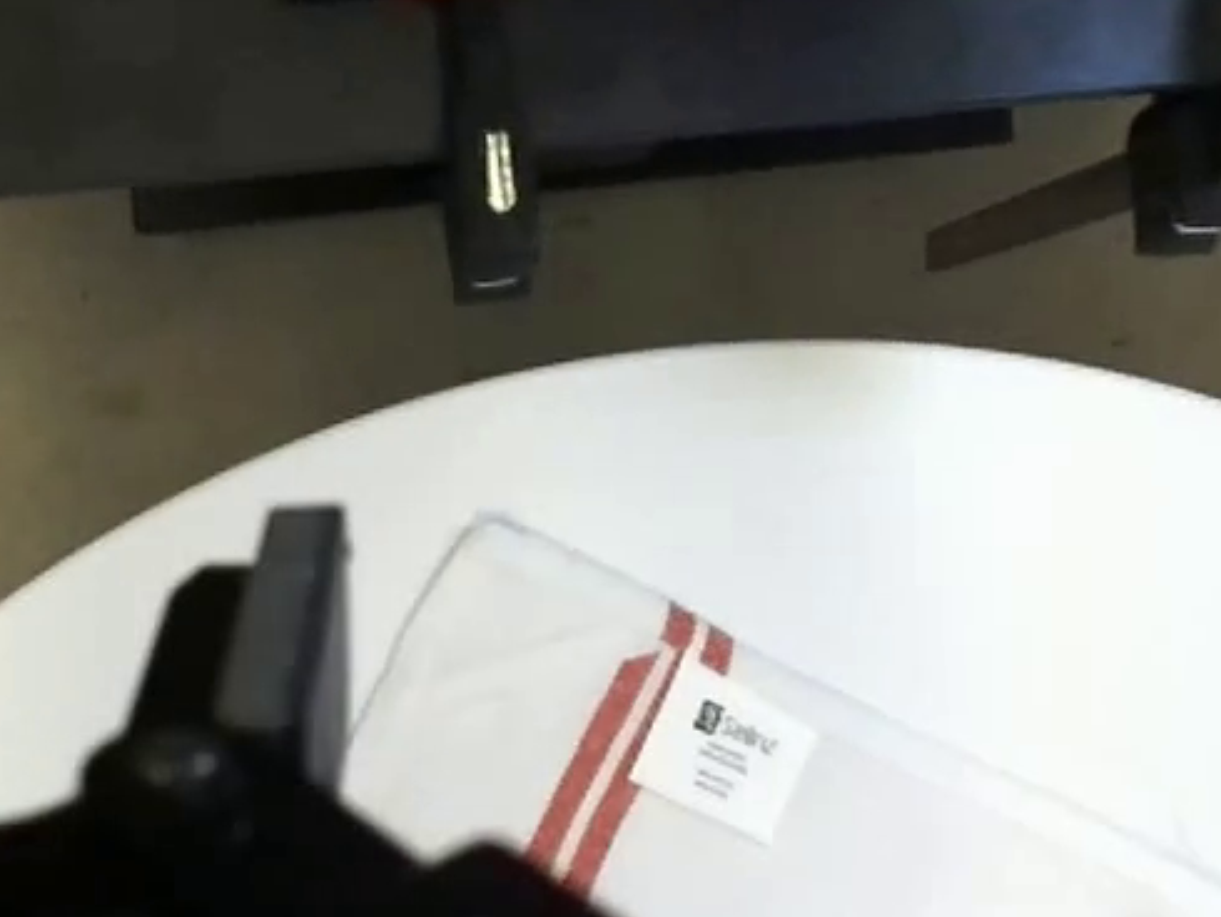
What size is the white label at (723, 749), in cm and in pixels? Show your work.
Actual size: about 5.2 cm
Endpoints: (655, 718), (797, 784)
Apparent size = sqrt((797 - 655)^2 + (784 - 718)^2) = 157 px
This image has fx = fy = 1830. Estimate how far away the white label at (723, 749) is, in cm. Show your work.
Distance from the camera = focal length * actual size / apparent size = 1830 * 5.2 / 157 = 60.6 cm
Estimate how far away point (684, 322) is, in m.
1.380
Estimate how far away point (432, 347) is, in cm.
142.5
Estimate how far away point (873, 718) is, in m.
0.605
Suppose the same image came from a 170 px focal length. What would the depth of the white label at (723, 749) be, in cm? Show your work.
Distance from the camera = focal length * actual size / apparent size = 170 * 5.2 / 157 = 5.6 cm
